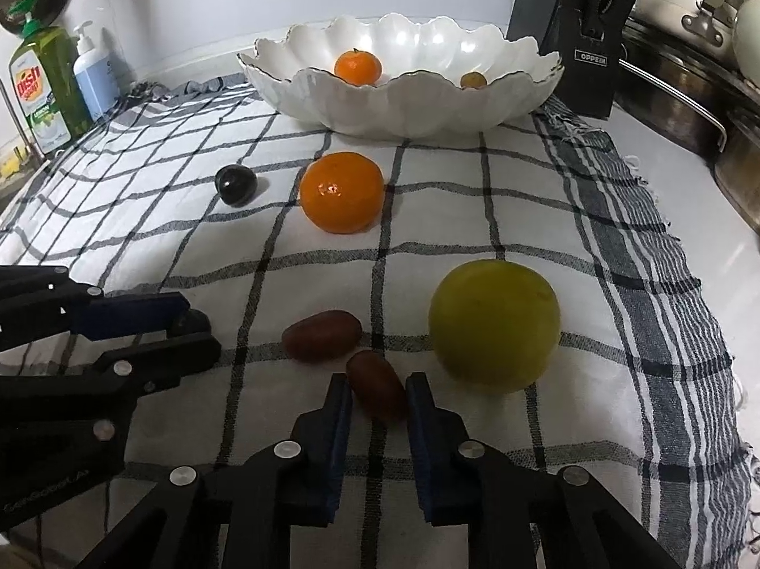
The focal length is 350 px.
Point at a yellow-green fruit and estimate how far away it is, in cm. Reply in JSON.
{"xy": [493, 311], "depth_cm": 10.4}
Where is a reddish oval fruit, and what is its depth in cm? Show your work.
Position in the image: (321, 337)
Edges: (284, 349), (360, 324)
Apparent size = √((360 − 284)² + (349 − 324)²) = 80 px
Real size ≈ 3.2 cm
Depth = focal length × real size / apparent size = 350 × 3.2 / 80 = 14.0 cm
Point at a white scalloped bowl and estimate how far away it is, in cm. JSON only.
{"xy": [418, 99], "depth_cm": 18.0}
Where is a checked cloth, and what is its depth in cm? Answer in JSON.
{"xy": [632, 398], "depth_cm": 11.8}
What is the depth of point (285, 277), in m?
0.17
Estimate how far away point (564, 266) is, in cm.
16.5
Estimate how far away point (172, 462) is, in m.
0.11
